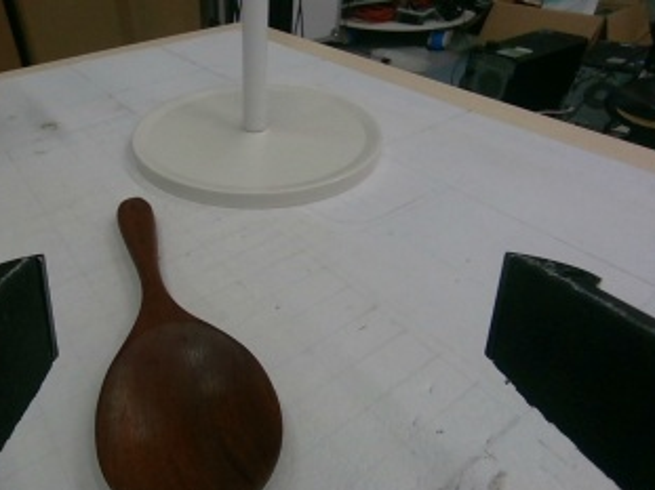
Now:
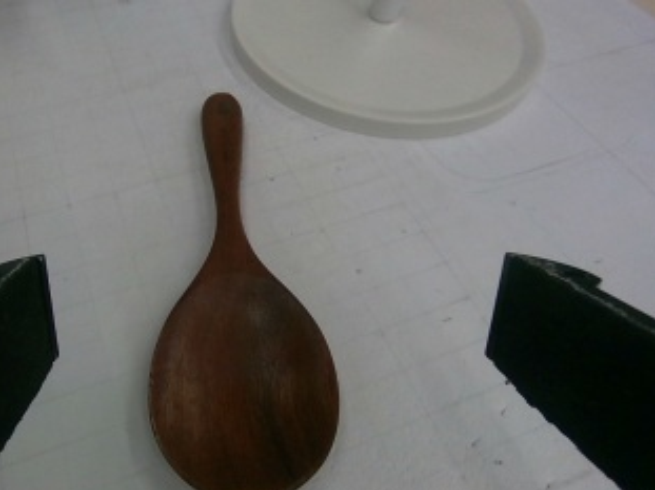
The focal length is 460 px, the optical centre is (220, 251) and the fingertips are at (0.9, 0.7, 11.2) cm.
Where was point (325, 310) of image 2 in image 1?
[254, 343]
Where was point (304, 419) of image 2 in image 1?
[253, 435]
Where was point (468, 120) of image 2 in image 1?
[339, 182]
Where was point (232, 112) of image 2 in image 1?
[143, 209]
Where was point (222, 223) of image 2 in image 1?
[148, 289]
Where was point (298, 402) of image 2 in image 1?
[245, 422]
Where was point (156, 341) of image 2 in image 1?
[98, 401]
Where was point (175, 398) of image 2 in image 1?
[124, 443]
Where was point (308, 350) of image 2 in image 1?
[245, 376]
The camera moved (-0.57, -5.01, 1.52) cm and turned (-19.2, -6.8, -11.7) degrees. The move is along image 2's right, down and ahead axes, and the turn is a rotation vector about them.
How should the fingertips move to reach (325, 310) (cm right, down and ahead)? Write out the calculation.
Same point in image 1: (254, 343)
Lens distortion: small
With the camera's turn undone = (254, 343) rotated by (19.2, 6.8, 11.7) degrees = (305, 199)
Parallax in y = 199 − 310 = -111 px
Pixels from centre = 199 − 251 = -52 px
Depth = (focal length × move down − pixels from centre × move ahead) ÷ parallax = (460 × (-5.01) − (-52) × 1.52) ÷ (-111) = (-2304.6 − (-79.04)) ÷ (-111) = -2225.56 ÷ (-111) = 20.1 cm
Right of the camera = (x − centre x) × depth ÷ focal length = (325 − 220) × 20.1 ÷ 460 = 4.6 cm
Down from the camera = (y − centre y) × depth ÷ focal length = (310 − 251) × 20.1 ÷ 460 = 2.6 cm
Offset = (right, down, depth) − fingertips = (4.6, 2.6, 20.1) − (0.9, 0.7, 11.2) = (3.7, 1.9, 8.9) cm
Would the fingertips close on that exact spot? no
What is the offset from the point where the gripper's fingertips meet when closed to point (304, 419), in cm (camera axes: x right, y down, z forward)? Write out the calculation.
Same point in image 1: (253, 435)
Lens distortion: small
With the camera's turn undone = (253, 435) rotated by (19.2, 6.8, 11.7) degrees = (284, 282)
Parallax in y = 282 − 419 = -137 px
Pixels from centre = 282 − 251 = 31 px
Depth = (focal length × move down − pixels from centre × move ahead) ÷ parallax = (460 × (-5.01) − 31 × 1.52) ÷ (-137) = (-2304.6 − 47.12) ÷ (-137) = -2351.72 ÷ (-137) = 17.2 cm
Right of the camera = (x − centre x) × depth ÷ focal length = (304 − 220) × 17.2 ÷ 460 = 3.1 cm
Down from the camera = (y − centre y) × depth ÷ focal length = (419 − 251) × 17.2 ÷ 460 = 6.3 cm
Offset = (right, down, depth) − fingertips = (3.1, 6.3, 17.2) − (0.9, 0.7, 11.2) = (2.2, 5.6, 6.0) cm
Would the fingertips close on that exact spot? no
